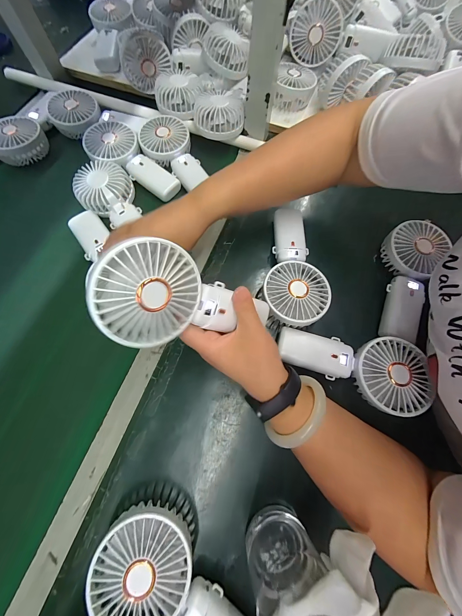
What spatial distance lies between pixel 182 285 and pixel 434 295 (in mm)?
253

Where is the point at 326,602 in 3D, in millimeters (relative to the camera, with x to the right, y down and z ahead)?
(60, 179, 177)

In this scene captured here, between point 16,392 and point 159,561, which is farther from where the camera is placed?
point 16,392

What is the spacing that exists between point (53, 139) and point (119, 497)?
0.584 metres

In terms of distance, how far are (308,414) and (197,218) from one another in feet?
0.782

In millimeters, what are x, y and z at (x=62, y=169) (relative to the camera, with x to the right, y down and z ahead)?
(-320, -268, 454)

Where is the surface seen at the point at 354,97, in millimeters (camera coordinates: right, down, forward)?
(202, -348, 374)

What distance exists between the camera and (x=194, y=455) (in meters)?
0.316

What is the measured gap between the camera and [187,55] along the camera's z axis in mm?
406

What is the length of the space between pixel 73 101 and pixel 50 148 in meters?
0.094

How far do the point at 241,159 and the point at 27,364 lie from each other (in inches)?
16.08

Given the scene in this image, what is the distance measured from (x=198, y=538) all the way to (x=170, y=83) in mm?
644

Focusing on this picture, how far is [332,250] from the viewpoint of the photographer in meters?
0.512

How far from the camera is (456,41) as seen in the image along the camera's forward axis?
0.421 m

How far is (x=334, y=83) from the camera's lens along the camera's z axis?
38.1 cm

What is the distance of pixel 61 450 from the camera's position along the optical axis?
37.0 cm

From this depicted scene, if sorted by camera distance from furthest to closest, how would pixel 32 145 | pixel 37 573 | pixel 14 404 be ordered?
pixel 32 145, pixel 14 404, pixel 37 573

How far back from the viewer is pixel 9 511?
1.056ft

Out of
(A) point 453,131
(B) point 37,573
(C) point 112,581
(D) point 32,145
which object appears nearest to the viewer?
(A) point 453,131

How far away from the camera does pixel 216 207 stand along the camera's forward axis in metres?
0.278

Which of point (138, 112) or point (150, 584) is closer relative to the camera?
point (150, 584)

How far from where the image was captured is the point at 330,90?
39.1cm

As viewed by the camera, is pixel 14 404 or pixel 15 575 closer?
pixel 15 575
